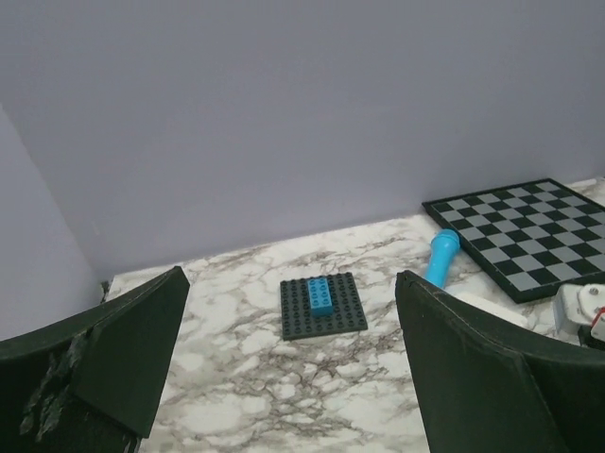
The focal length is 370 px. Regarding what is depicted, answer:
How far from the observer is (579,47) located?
692 millimetres

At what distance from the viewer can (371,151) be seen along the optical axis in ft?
2.37

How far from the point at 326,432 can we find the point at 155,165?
50.7cm

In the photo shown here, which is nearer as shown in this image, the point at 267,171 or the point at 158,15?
the point at 158,15

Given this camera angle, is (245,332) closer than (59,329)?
No

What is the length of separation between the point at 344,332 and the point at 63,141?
54.7 centimetres

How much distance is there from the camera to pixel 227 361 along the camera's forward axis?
0.53 metres

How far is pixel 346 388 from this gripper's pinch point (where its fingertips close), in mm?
381

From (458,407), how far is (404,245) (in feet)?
2.13

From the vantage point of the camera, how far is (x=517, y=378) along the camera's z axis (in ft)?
0.21

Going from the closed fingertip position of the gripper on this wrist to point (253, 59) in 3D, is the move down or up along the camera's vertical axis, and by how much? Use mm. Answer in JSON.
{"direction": "up", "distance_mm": 294}

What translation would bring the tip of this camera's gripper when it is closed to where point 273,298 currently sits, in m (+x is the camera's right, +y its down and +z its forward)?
(-0.047, 0.097, 0.483)

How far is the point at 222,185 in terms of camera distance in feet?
2.29

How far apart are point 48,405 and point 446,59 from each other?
0.74m

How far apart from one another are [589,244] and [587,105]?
33.2cm

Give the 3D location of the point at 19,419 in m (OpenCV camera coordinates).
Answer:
(-0.049, 0.033, 0.063)

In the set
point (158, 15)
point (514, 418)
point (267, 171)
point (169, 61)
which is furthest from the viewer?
point (267, 171)

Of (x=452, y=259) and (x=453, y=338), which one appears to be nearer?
(x=453, y=338)

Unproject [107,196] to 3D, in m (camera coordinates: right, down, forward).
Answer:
(-0.357, -0.062, 0.664)

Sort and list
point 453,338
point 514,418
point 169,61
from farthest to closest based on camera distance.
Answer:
point 169,61 → point 453,338 → point 514,418

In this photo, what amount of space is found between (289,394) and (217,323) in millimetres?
181

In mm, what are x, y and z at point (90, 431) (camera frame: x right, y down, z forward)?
(-49, 46, 83)

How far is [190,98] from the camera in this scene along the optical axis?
0.60 m

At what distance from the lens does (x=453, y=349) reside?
0.09 meters

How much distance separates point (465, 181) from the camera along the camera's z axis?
2.641 feet

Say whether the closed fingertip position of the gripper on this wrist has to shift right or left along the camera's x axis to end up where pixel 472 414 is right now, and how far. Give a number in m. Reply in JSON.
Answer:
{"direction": "right", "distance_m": 0.044}

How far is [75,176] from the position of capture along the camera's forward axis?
24.99 inches
